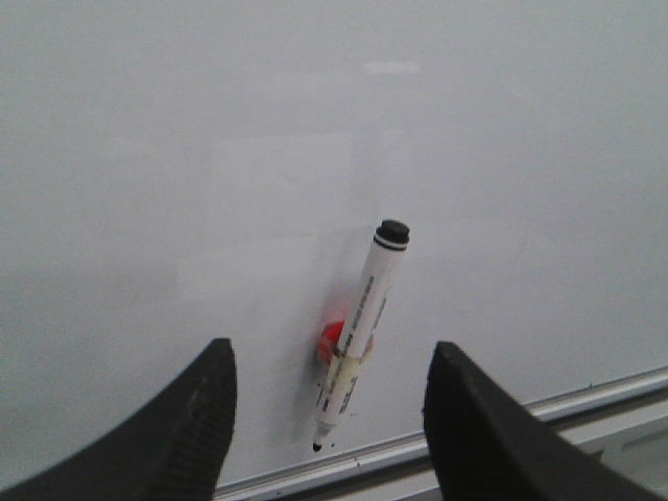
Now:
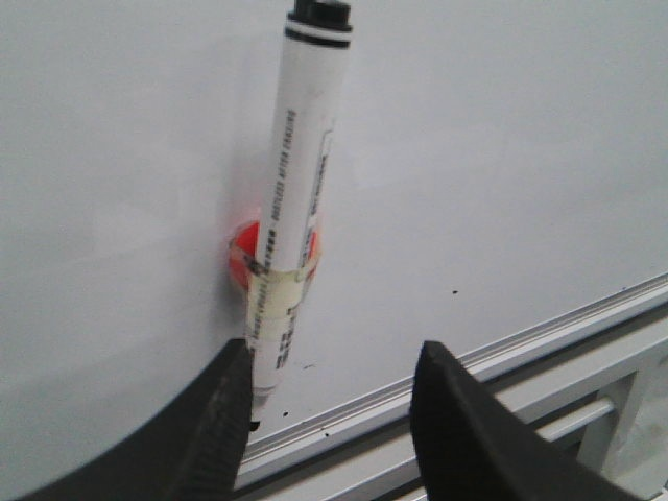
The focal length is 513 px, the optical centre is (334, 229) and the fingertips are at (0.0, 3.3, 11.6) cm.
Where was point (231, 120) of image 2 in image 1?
[334, 268]
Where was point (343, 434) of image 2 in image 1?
[372, 465]
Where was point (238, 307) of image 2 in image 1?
[319, 371]
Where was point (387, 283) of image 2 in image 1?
[414, 367]
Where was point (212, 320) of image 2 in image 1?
[300, 377]
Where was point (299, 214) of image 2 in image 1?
[367, 327]
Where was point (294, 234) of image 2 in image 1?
[363, 337]
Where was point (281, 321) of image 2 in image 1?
[346, 385]
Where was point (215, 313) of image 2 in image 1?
[303, 373]
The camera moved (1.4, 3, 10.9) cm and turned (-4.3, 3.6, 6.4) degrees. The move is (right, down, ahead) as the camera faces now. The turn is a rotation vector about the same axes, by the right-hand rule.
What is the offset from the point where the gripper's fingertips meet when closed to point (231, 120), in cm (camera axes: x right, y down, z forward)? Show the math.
Match in image 1: (334, 268)
Lens distortion: small
Corrected for the turn = (334, 268) rotated by (4.3, -3.6, -6.4) degrees = (304, 231)
Parallax in y = 231 - 120 = 111 px
Pixels from centre = 231 - 229 = 2 px
Depth = (focal length * move down - pixels from centre * move ahead) / parallax = (513 * 3 - 2 * 10.9) / 111 = (1539 - 21.8) / 111 = 1517.2 / 111 = 13.7 cm
Right of the camera = (x - centre x) * depth / focal length = (231 - 334) * 13.7 / 513 = -2.8 cm
Down from the camera = (y - centre y) * depth / focal length = (120 - 229) * 13.7 / 513 = -2.9 cm
From the fingertips = (right, down, depth) - fingertips = (-2.8, -2.9, 13.7) - (0.0, 3.3, 11.6) = (-2.8, -6.2, 2.1) cm
Is that point where the fingertips would close? no
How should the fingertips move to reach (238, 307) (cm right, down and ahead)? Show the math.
Match in image 1: (319, 371)
Lens distortion: small
Corrected for the turn = (319, 371) rotated by (4.3, -3.6, -6.4) degrees = (301, 333)
Parallax in x = 301 - 238 = 63 px
Pixels from centre = 301 - 334 = -33 px
Depth = (focal length * move right - pixels from centre * move ahead) / parallax = (513 * 1.4 - (-33) * 10.9) / 63 = (718.2 - (-359.7)) / 63 = 1077.9 / 63 = 17.1 cm
Right of the camera = (x - centre x) * depth / focal length = (238 - 334) * 17.1 / 513 = -3.2 cm
Down from the camera = (y - centre y) * depth / focal length = (307 - 229) * 17.1 / 513 = 2.6 cm
From the fingertips = (right, down, depth) - fingertips = (-3.2, 2.6, 17.1) - (0.0, 3.3, 11.6) = (-3.2, -0.7, 5.5) cm
Is that point where the fingertips would close? no
